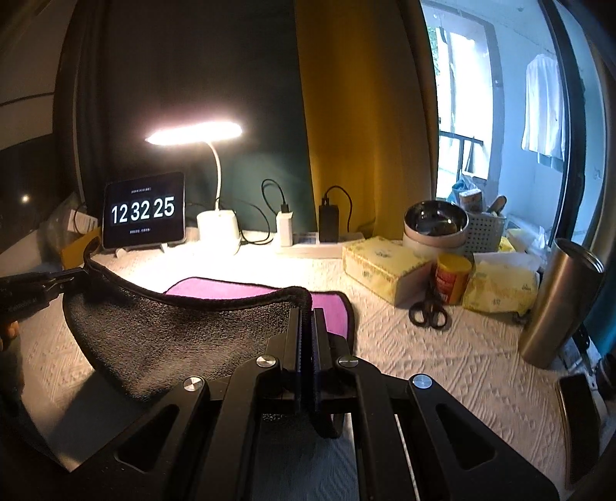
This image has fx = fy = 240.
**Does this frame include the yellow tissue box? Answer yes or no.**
yes

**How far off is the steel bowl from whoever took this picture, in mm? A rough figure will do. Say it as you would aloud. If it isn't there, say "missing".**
three hundred eighty-five millimetres

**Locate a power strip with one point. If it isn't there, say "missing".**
<316, 246>

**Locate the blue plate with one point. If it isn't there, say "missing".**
missing

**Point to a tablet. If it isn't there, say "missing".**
<144, 210>

